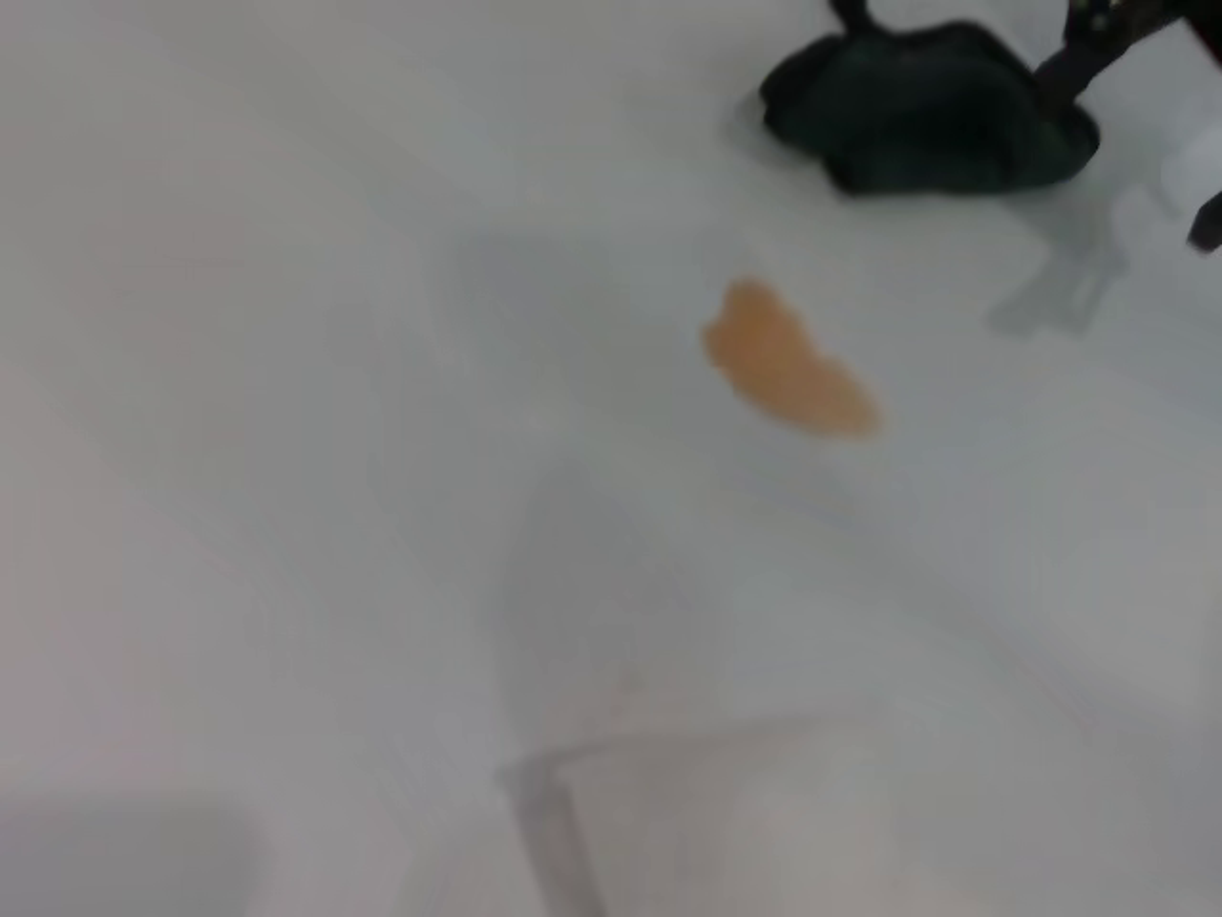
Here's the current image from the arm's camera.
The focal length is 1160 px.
> Measure the stains for me, longest side. (in m) Reply in plain English.
Taking its longest dimension, the stains measure about 0.058 m.
> What's the spatial distance between the stains near (787, 375) and the cup near (764, 824)? (in m) Reply in plain English.
The straight-line distance between the stains and the cup is 0.142 m.
